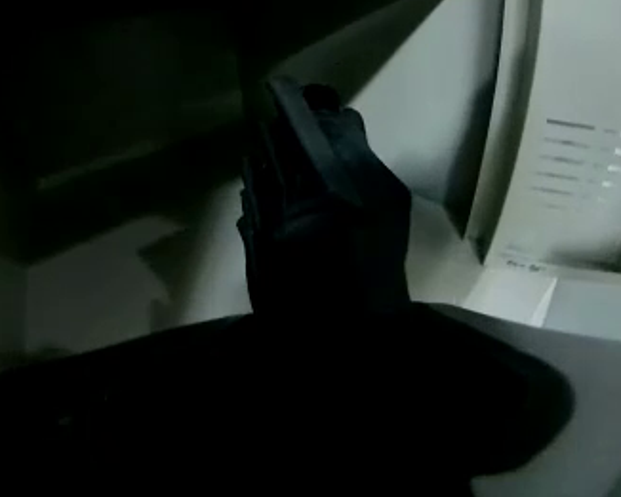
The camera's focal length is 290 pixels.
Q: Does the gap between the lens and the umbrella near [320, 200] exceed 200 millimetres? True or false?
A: false
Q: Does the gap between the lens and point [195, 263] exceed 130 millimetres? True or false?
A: true
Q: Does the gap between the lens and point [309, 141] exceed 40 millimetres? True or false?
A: true
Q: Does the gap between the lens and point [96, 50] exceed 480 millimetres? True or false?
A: false
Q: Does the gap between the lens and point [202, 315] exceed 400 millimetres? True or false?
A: false
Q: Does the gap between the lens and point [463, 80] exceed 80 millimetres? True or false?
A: true
